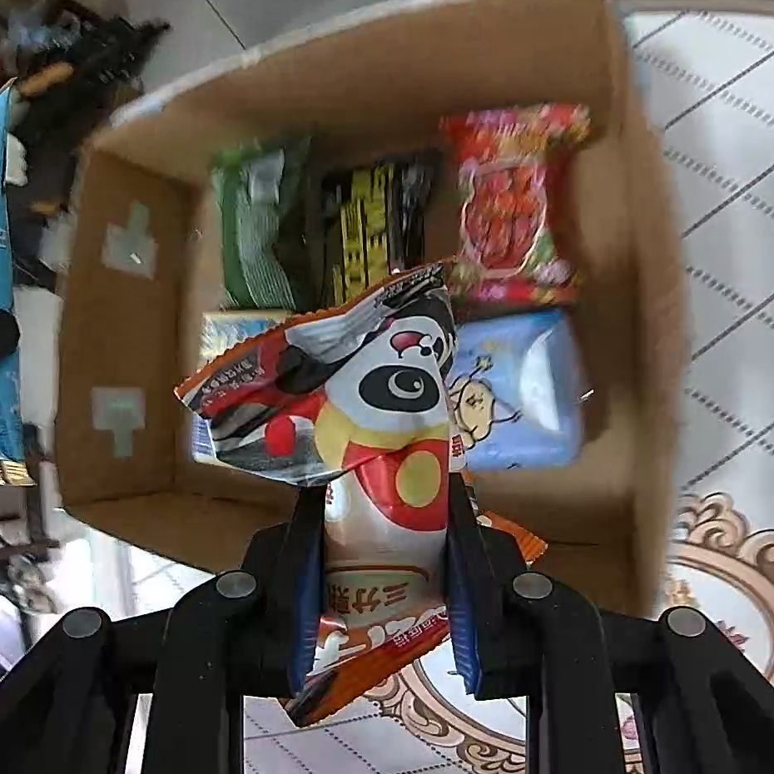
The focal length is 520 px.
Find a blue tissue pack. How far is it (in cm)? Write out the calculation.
Position in the image: (518, 389)
Opposite edges: (504, 315), (526, 468)
Apparent span = √((526 − 504)² + (468 − 315)²) = 155 px
Actual span ≈ 7.2 cm
Depth = focal length × actual span ÷ apparent span = 520 × 7.2 ÷ 155 = 24.2 cm
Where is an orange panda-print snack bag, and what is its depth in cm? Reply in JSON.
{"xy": [359, 398], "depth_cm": 10.8}
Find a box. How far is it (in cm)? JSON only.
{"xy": [120, 239], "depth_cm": 32.6}
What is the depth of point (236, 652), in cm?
7.2
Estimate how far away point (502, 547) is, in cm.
9.5
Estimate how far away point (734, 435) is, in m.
0.221
